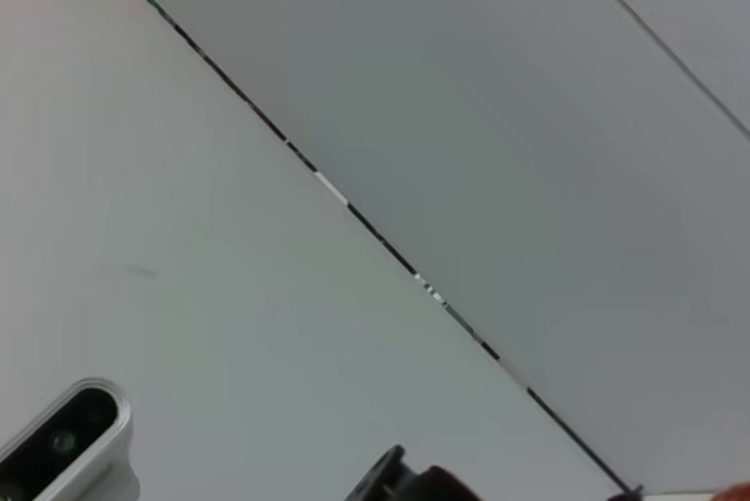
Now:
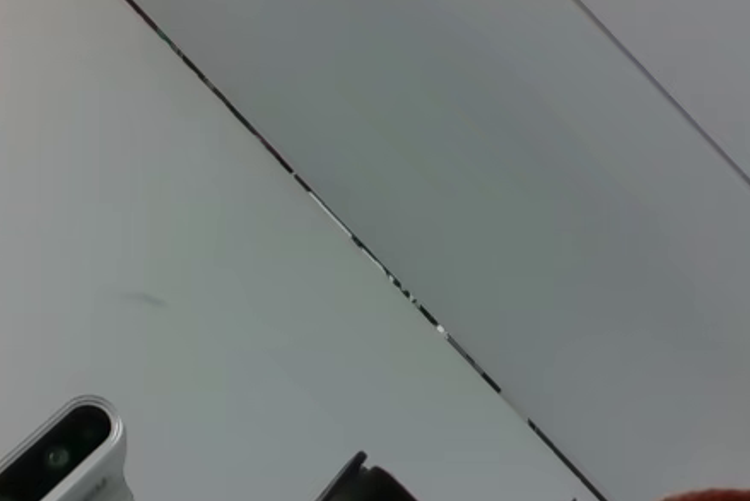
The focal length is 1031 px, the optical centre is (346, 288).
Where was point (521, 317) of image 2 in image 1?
[522, 286]
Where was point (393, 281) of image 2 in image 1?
[387, 246]
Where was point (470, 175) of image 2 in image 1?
[470, 142]
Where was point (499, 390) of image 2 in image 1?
[498, 358]
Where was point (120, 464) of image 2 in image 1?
[125, 449]
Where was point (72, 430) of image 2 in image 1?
[78, 413]
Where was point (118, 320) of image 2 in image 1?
[112, 294]
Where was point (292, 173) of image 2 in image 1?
[286, 141]
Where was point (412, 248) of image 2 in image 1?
[410, 218]
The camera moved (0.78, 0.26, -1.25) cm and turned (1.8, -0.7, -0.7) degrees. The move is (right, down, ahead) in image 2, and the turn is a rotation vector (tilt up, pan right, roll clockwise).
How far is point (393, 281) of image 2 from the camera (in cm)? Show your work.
Same point in image 1: (387, 246)
Lens distortion: small
Without the rotation = (387, 246) rotated by (-1.8, 0.7, 0.7) degrees = (400, 279)
Parallax in x = 400 - 393 = 7 px, too small to triangulate
Depth by eye ≈ 95.5 cm
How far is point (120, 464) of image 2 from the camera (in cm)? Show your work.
Same point in image 1: (125, 449)
Lens distortion: small
Without the rotation = (125, 449) rotated by (-1.8, 0.7, 0.7) degrees = (135, 479)
Parallax in x = 135 - 120 = 15 px
Pixels from centre = 135 - 346 = -211 px
Depth = (focal length × move right - pixels from centre × move ahead) / parallax = (1031 × 0.78 - (-211) × (-1.25)) / 15 = (804.18 - 263.75) / 15 = 540.43 / 15 = 36.0 cm
